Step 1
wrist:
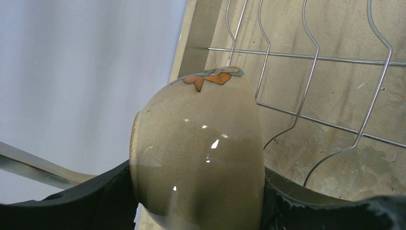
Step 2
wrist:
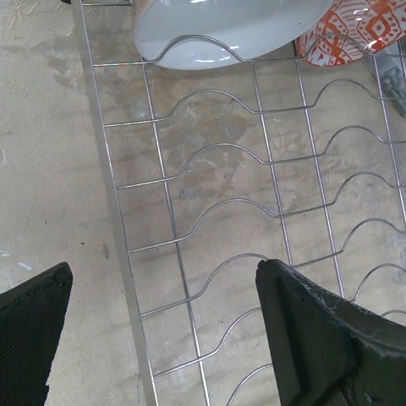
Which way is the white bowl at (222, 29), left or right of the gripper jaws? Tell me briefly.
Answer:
From what I can see, right.
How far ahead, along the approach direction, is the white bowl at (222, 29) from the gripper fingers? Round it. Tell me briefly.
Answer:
About 0.18 meters.
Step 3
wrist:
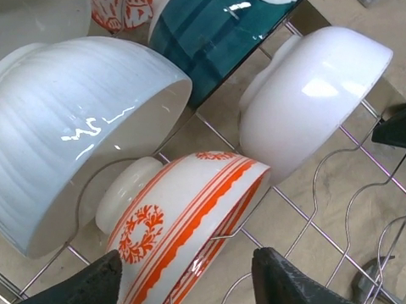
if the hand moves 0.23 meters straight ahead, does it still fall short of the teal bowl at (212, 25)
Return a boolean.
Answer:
false
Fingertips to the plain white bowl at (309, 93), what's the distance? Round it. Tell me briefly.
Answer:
0.11 meters from the fingertips.
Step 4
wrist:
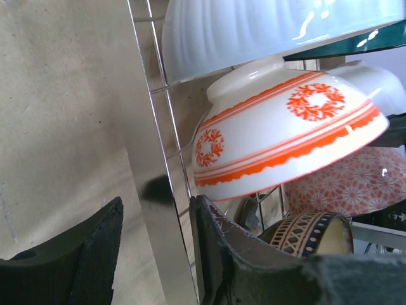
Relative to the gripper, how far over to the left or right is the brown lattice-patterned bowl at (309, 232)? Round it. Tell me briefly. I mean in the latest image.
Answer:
0.10 meters to the right, approximately.
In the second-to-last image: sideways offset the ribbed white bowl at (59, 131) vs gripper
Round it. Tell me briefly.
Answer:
Probably 0.05 meters to the left.
